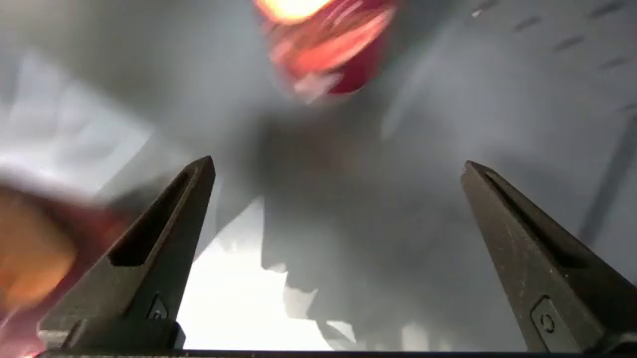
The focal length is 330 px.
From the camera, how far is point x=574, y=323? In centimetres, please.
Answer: 6.7
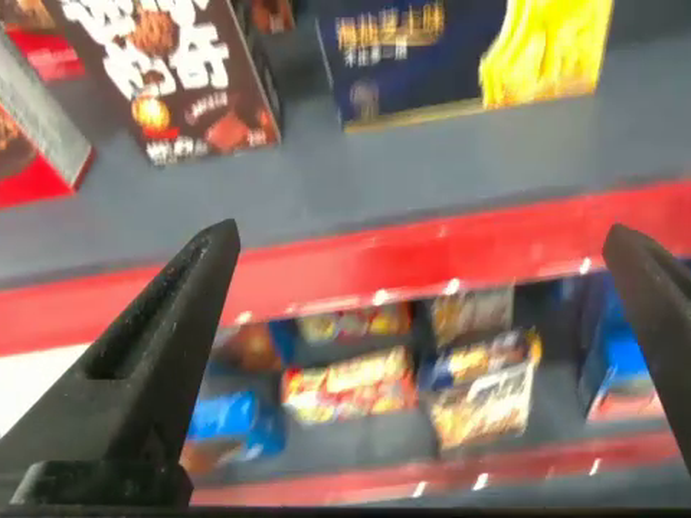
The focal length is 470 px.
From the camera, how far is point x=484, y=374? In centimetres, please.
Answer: 41.3
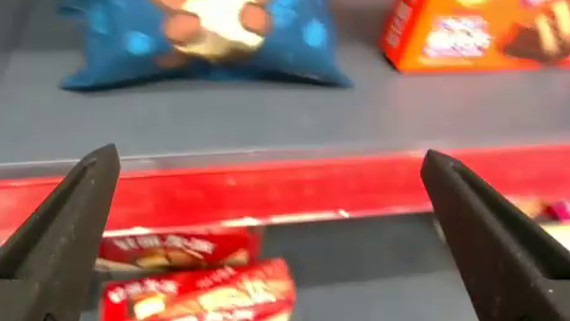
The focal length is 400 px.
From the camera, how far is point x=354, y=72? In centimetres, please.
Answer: 32.1
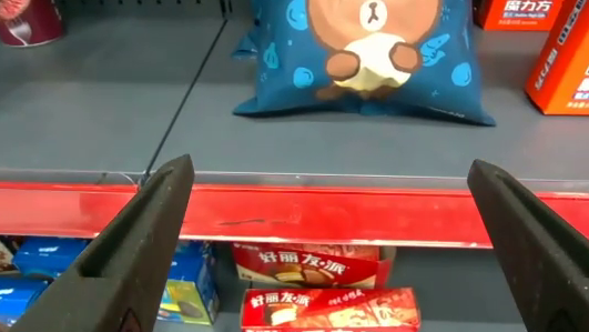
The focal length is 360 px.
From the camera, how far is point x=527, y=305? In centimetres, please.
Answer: 8.8
